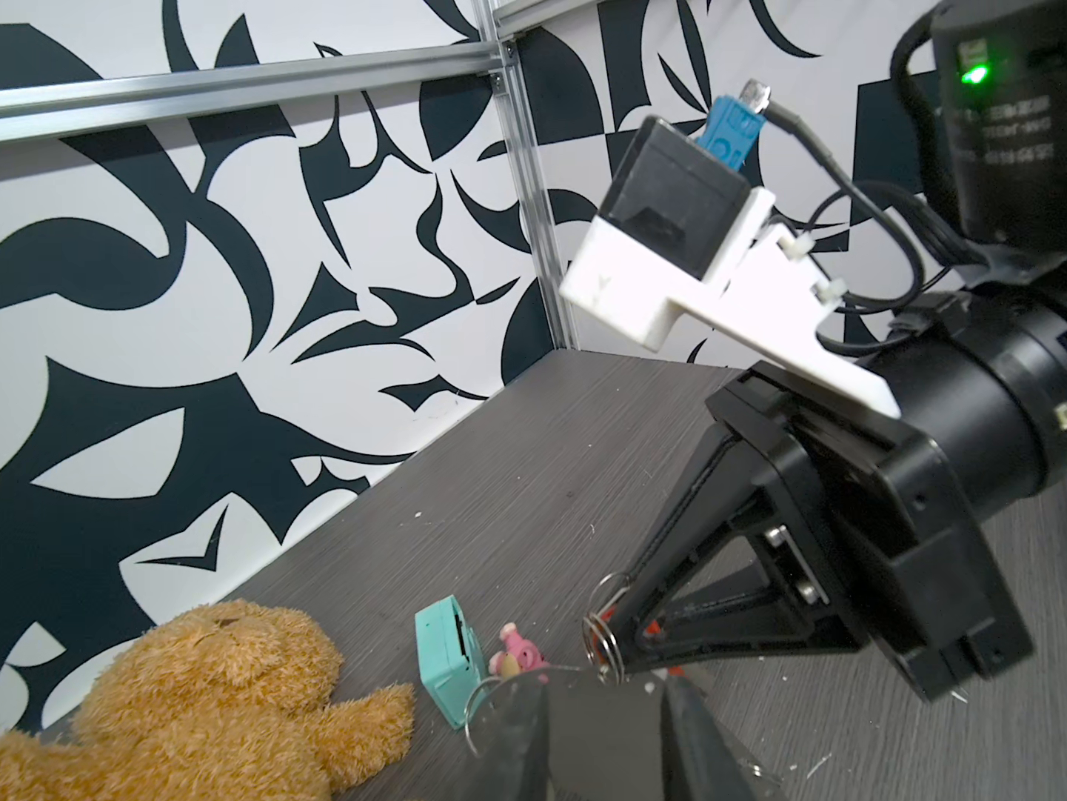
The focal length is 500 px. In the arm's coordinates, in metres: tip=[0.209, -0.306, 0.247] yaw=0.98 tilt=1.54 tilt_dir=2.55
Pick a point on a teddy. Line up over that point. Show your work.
Teddy: at (209, 757)
Where the gripper would land: below the picture
Gap right in the picture ≈ -0.245 m
Gap up in the picture ≈ 0.102 m
Picture right, in the arm's axes = (cos(yaw), sin(yaw)) = (cos(0.98), sin(0.98)) = (0.557, 0.830)
Picture up, in the arm's axes = (-sin(yaw), cos(yaw)) = (-0.830, 0.557)
Move = gap right × picture right + gap up × picture up = -0.245 × (0.557, 0.830) + 0.102 × (-0.830, 0.557) = (-0.221, -0.147) m
New position = tip + move = (0.209, -0.306) + (-0.221, -0.147) = (-0.012, -0.453) m
Length of the move = √((-0.221)² + (-0.147)²) = 0.265 m
Lined up to begin with (within 0.02 m)? 0.265 ≥ 0.02, so no
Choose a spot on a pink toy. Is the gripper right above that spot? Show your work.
Pink toy: at (520, 650)
Where the gripper would land: below the picture
Gap right in the picture ≈ -0.092 m
Gap up in the picture ≈ 0.178 m
Picture right, in the arm's axes = (cos(yaw), sin(yaw)) = (cos(0.98), sin(0.98)) = (0.557, 0.830)
Picture up, in the arm's axes = (-sin(yaw), cos(yaw)) = (-0.830, 0.557)
Move = gap right × picture right + gap up × picture up = -0.092 × (0.557, 0.830) + 0.178 × (-0.830, 0.557) = (-0.199, 0.023) m
New position = tip + move = (0.209, -0.306) + (-0.199, 0.023) = (0.010, -0.283) m
Length of the move = √((-0.199)² + 0.023²) = 0.200 m
Lined up (within 0.02 m)? 0.200 ≥ 0.02, so no
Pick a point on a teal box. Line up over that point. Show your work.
Teal box: at (446, 643)
Where the gripper would land: below the picture
Gap right in the picture ≈ -0.136 m
Gap up in the picture ≈ 0.172 m
Picture right, in the arm's axes = (cos(yaw), sin(yaw)) = (cos(0.98), sin(0.98)) = (0.557, 0.830)
Picture up, in the arm's axes = (-sin(yaw), cos(yaw)) = (-0.830, 0.557)
Move = gap right × picture right + gap up × picture up = -0.136 × (0.557, 0.830) + 0.172 × (-0.830, 0.557) = (-0.219, -0.017) m
New position = tip + move = (0.209, -0.306) + (-0.219, -0.017) = (-0.010, -0.323) m
Length of the move = √((-0.219)² + (-0.017)²) = 0.220 m
Lined up to begin with (within 0.02 m)? 0.220 ≥ 0.02, so no
